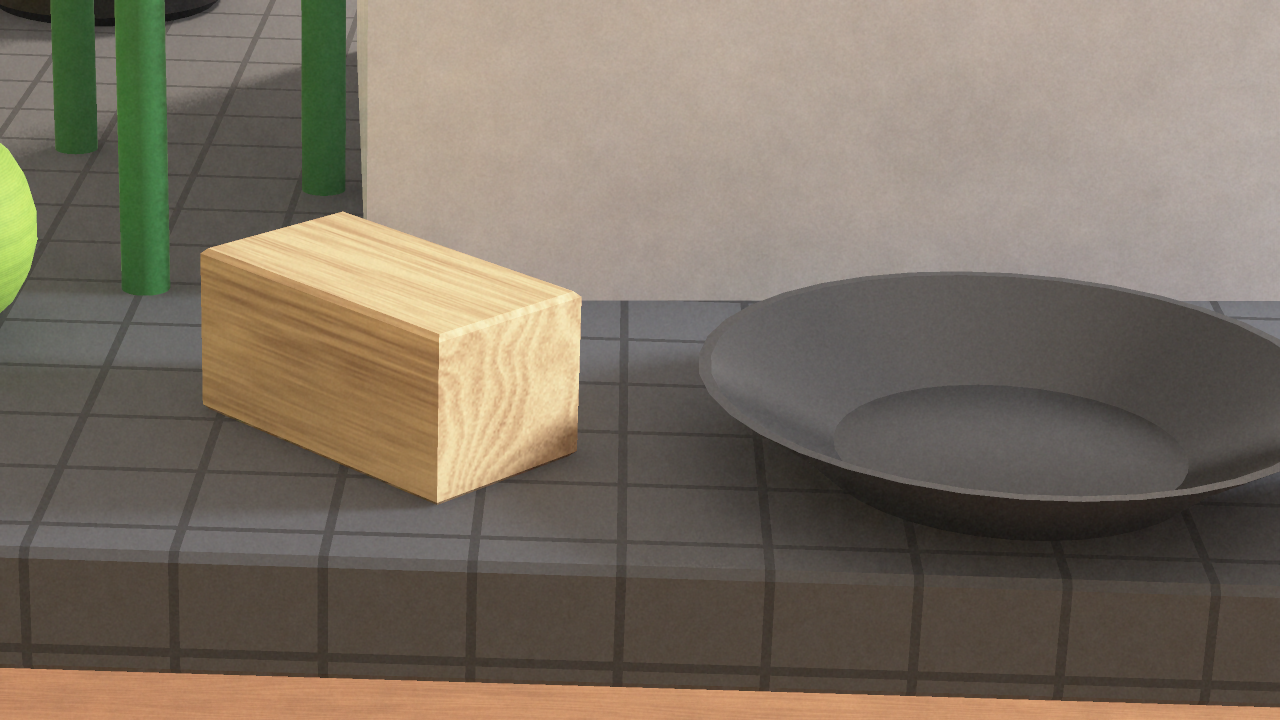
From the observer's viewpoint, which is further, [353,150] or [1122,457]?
[353,150]

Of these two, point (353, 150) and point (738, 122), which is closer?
point (738, 122)

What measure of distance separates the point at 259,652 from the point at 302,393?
0.238 feet

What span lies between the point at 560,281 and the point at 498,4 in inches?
3.13

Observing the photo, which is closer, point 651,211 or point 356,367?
point 356,367

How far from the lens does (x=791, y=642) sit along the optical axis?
687mm

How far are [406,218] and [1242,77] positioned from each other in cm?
23.1

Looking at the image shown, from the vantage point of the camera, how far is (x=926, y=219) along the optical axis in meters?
0.847

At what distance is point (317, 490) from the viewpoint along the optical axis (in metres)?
0.716

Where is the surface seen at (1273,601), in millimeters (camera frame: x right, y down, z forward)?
(140, 54, 684)

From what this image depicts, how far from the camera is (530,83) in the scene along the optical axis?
0.822m

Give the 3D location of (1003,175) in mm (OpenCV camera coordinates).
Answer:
(99, -50, 844)

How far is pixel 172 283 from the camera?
0.847m

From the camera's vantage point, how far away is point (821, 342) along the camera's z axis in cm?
77.9

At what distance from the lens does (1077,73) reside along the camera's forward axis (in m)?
0.836

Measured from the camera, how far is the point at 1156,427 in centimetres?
76.1

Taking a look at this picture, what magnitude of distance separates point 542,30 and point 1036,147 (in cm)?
13.9
